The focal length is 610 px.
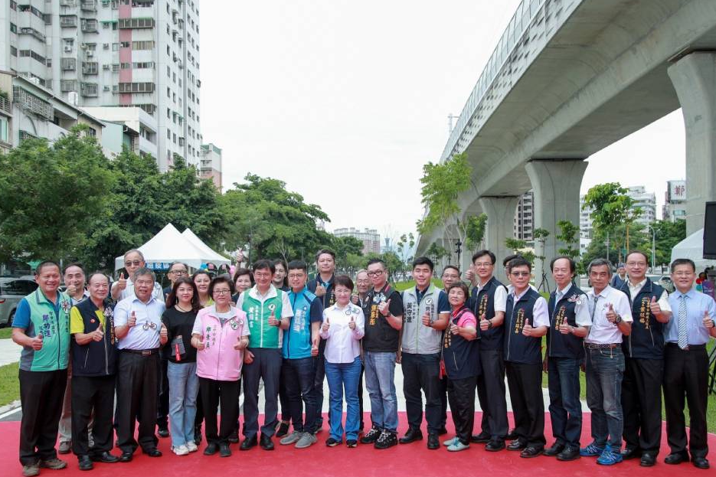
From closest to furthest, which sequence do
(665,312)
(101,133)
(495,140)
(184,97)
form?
(665,312), (495,140), (101,133), (184,97)

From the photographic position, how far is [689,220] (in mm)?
13642

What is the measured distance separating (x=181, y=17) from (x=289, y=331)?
209 feet

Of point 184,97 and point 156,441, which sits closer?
point 156,441

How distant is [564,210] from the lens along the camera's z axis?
1054 inches

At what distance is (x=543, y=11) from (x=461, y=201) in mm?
28381

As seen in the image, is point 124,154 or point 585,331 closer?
point 585,331

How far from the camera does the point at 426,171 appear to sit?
32.9m

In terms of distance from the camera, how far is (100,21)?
188 ft

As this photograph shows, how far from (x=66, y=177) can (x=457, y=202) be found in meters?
31.4

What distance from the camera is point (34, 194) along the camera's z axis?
56.0 feet

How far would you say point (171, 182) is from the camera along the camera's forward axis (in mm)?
28643

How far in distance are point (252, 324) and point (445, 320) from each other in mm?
1869

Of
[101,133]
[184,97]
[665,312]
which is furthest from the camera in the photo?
[184,97]

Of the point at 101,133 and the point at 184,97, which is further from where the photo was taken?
the point at 184,97

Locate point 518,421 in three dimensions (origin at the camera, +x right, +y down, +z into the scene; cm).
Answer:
(153, 175, 583)

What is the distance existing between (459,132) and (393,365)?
25777mm

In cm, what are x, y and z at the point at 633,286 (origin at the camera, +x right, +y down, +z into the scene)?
(254, 44, 559)

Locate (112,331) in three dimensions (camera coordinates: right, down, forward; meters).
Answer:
(-2.20, 0.83, 5.49)

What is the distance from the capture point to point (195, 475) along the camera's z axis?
16.9ft

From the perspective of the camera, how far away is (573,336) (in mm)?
5444

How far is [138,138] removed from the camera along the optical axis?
50.1 metres

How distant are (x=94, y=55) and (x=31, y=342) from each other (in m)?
59.7
